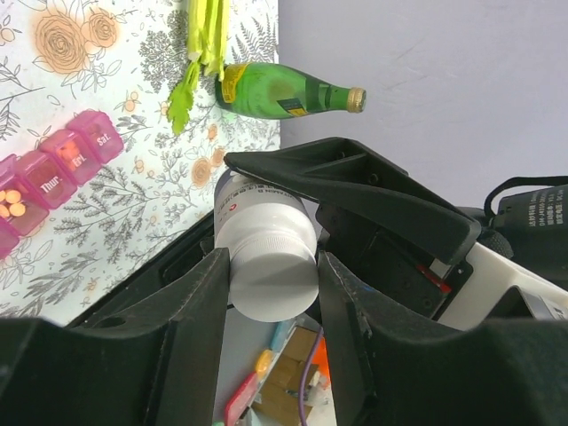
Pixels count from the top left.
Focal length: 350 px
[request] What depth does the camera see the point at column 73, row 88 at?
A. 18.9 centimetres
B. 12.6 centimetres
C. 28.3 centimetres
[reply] C
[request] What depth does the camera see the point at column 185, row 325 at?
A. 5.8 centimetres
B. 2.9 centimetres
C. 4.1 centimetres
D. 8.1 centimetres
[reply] D
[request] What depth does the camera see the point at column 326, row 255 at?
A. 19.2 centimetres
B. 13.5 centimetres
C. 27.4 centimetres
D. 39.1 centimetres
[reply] B
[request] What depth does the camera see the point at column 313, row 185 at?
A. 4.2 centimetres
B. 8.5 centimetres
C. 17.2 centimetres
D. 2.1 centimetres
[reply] C
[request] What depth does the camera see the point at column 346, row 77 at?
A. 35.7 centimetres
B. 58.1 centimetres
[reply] B
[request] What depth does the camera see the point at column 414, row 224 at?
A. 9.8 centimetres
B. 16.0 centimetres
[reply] B
